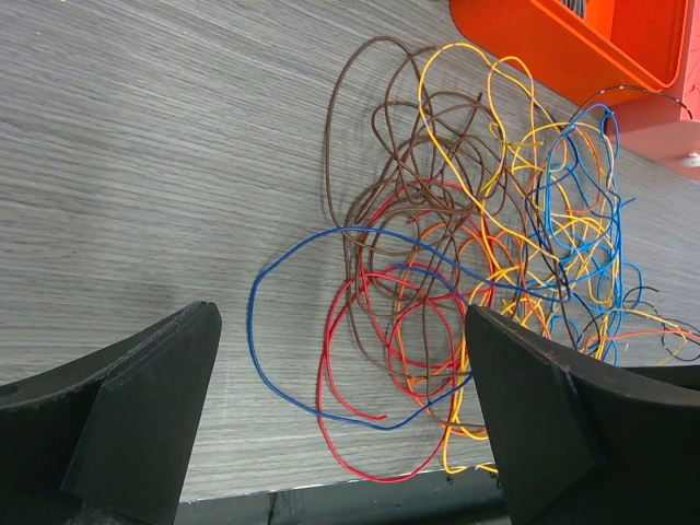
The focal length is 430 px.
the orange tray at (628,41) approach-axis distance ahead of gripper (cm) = 30
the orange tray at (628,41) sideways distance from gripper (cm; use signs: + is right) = 24
